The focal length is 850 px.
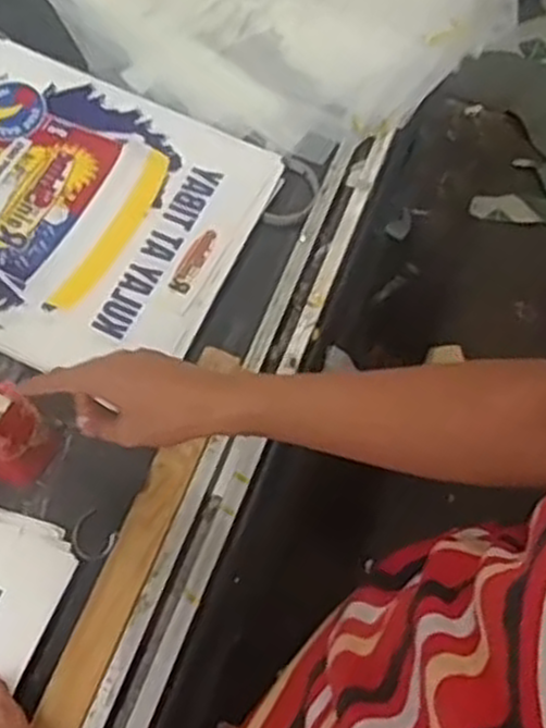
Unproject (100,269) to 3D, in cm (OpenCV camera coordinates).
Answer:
(-17.7, -9.6, 87.5)

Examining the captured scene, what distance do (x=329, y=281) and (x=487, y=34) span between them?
36.1cm

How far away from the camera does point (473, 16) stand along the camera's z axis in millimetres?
997

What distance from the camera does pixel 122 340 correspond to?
840 millimetres

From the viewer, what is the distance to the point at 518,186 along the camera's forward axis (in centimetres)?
195.1

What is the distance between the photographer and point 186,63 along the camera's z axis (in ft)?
3.395

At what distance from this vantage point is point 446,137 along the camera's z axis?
1.987 m

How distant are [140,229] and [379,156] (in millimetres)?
269

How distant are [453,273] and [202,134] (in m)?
1.007

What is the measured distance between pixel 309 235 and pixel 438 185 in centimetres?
114.1

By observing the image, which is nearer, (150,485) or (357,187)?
(150,485)

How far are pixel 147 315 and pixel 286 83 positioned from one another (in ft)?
1.201

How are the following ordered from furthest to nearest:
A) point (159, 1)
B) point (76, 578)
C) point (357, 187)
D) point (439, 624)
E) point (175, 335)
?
point (159, 1) → point (357, 187) → point (175, 335) → point (76, 578) → point (439, 624)

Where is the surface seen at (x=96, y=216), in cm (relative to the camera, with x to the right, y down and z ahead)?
(-18.7, -15.4, 90.6)

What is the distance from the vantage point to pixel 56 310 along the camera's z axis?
84.6 centimetres

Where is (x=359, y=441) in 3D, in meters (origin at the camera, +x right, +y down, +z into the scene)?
(0.061, 0.055, 0.603)

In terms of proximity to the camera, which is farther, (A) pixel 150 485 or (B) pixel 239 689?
(B) pixel 239 689

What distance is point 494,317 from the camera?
1839 millimetres

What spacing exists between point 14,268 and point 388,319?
1.080 metres

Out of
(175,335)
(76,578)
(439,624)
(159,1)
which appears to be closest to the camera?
(439,624)

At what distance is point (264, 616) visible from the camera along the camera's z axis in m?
1.113

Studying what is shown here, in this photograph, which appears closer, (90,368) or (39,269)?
(90,368)

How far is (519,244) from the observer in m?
1.861
